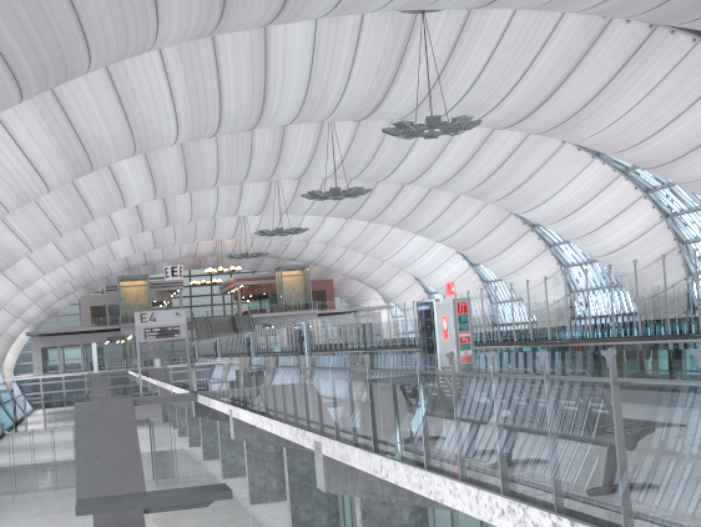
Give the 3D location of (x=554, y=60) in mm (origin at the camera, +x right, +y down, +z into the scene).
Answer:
(9006, -8921, 49270)

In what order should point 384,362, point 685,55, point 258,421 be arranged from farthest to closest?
point 685,55, point 258,421, point 384,362

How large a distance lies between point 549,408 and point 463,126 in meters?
37.7

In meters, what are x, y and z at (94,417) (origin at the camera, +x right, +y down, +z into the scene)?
(-7.22, 4.34, 31.03)

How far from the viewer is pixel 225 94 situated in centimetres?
4751

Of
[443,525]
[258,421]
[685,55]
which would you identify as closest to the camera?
[258,421]

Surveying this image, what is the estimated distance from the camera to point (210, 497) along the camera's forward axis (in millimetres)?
25717

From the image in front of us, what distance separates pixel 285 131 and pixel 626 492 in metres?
59.6

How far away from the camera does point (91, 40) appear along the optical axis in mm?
30768

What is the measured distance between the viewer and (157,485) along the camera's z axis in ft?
173

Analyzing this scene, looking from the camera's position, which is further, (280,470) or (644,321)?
(280,470)

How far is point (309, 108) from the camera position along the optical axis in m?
51.1

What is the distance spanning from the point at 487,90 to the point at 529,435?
44927 millimetres

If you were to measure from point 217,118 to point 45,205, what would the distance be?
17887 mm

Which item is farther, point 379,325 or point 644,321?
point 379,325

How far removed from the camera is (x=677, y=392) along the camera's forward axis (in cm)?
551

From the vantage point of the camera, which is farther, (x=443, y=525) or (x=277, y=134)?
(x=277, y=134)

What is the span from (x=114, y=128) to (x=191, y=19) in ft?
50.9

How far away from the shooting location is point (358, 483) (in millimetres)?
14736

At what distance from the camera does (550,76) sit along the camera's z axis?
5026 cm

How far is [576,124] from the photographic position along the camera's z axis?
54.4 m

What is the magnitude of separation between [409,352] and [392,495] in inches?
493

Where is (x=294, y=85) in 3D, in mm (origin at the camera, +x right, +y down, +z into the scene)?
(-2397, -7671, 48399)
